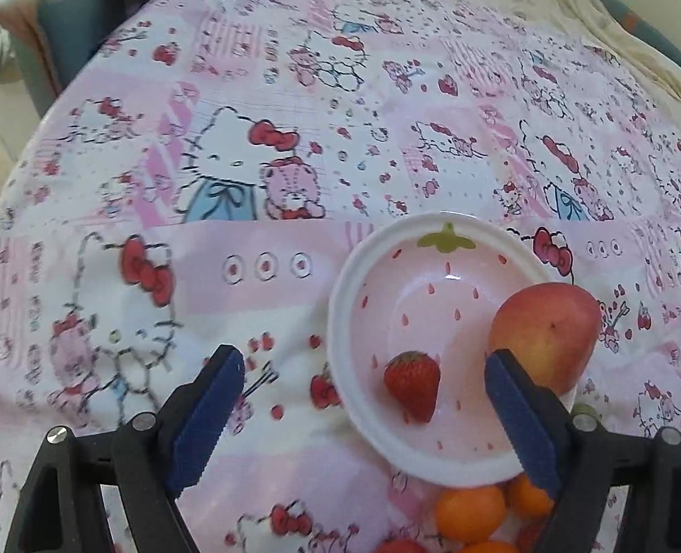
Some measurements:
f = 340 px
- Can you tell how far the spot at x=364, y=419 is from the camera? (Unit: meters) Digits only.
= 0.181
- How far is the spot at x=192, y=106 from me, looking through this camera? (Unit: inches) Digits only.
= 10.3
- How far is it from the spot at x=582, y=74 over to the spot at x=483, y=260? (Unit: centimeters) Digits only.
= 57.3
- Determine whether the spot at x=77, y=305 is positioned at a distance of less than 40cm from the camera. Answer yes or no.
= Yes.
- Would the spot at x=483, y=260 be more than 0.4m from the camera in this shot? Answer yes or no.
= No.
